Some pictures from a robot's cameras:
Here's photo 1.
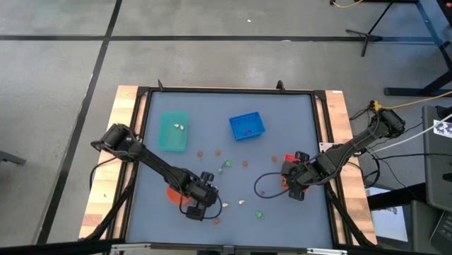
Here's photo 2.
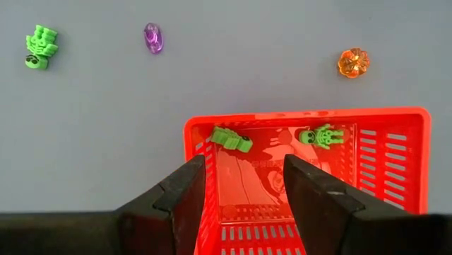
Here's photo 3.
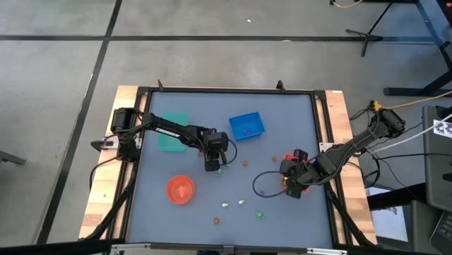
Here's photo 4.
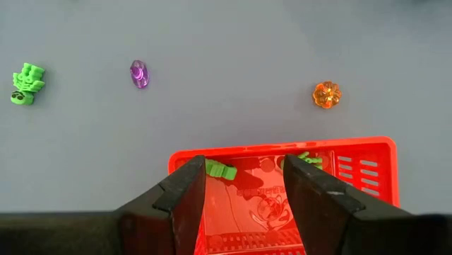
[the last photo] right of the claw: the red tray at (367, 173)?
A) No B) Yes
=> B
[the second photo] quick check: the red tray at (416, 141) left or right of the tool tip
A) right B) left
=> A
